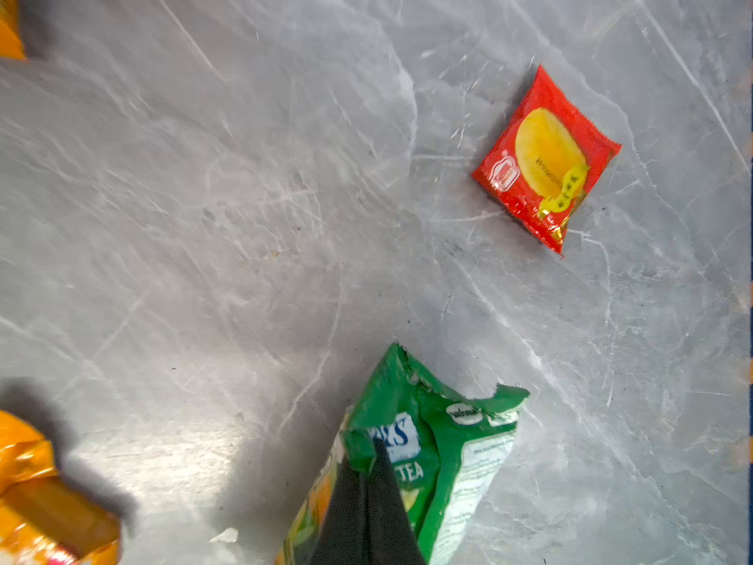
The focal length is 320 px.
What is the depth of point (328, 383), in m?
0.183
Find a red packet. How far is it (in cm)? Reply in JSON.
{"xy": [543, 165], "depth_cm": 21.3}
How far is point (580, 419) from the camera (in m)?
0.240
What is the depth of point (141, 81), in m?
0.157
